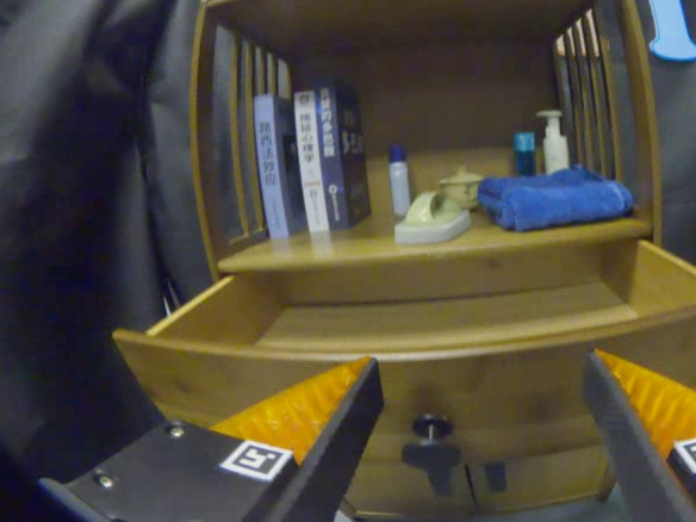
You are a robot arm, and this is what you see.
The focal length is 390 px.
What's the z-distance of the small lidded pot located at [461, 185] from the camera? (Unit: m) 0.59 m
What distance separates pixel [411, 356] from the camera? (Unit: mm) 215 mm
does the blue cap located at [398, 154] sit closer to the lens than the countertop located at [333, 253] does No
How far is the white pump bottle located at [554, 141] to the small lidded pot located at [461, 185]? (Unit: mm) 192 mm
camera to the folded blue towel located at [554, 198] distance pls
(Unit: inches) 16 in
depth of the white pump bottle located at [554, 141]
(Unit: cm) 57 cm
